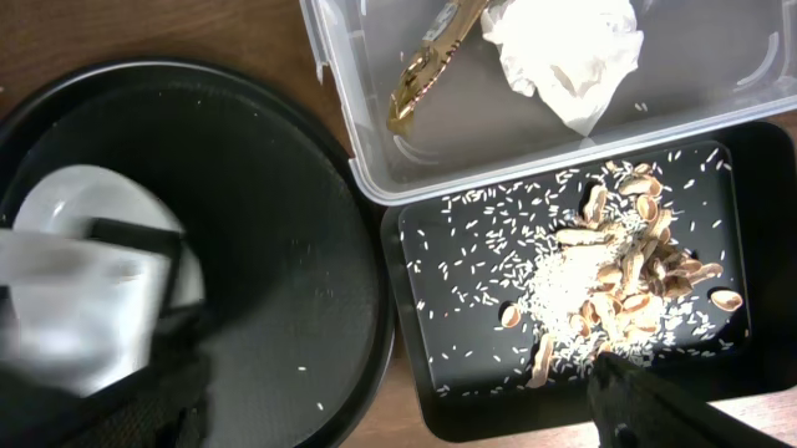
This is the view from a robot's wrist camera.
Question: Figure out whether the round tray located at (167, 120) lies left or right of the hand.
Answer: left

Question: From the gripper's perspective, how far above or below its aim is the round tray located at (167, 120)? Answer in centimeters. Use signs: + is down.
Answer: -1.3

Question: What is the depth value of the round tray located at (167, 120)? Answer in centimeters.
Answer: 31.9

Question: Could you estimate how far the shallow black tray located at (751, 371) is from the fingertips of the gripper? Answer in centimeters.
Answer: 34.8

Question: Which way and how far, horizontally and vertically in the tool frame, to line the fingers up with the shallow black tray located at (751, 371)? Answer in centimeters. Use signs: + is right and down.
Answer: 26.8, 15.6

